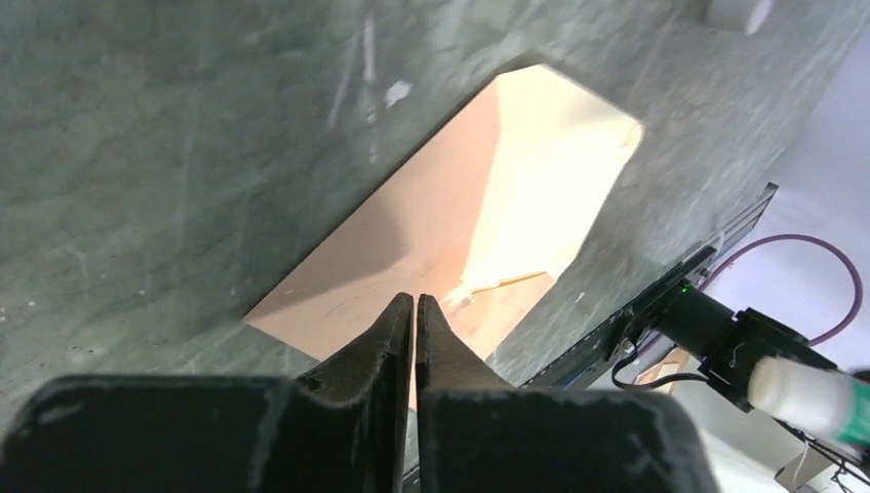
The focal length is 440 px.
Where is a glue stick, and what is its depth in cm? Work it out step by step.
Position in the image: (814, 397)
Edge pixels: (805, 431), (819, 369)
Apparent size = √((819 − 805)² + (431 − 369)²) = 64 px
True size ≈ 1.9 cm
Depth = focal length × true size / apparent size = 440 × 1.9 / 64 = 13.1 cm
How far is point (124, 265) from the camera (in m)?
0.10
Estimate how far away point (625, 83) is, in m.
0.21
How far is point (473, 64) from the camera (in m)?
0.14
